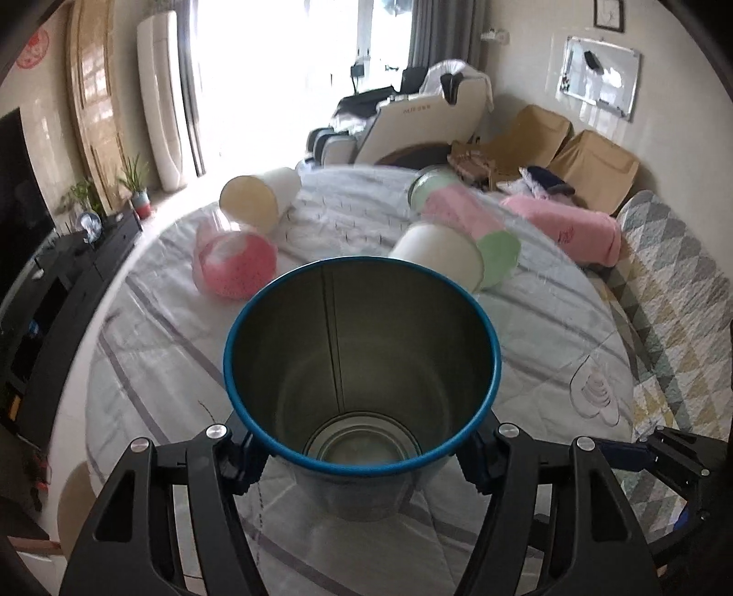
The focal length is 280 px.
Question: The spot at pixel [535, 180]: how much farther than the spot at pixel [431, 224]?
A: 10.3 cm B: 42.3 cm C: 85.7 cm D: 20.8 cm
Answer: C

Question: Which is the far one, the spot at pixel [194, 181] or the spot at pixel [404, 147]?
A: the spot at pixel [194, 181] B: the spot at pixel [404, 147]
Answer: A

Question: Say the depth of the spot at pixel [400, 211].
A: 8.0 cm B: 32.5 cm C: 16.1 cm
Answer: B

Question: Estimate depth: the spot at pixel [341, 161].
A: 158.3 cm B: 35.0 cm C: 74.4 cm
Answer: A

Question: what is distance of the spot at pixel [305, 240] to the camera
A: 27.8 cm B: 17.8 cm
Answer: A

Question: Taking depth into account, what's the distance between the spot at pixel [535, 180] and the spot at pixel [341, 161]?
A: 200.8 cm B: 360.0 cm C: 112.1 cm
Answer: C

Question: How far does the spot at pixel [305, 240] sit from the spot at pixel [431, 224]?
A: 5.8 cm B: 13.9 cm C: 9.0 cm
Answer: B

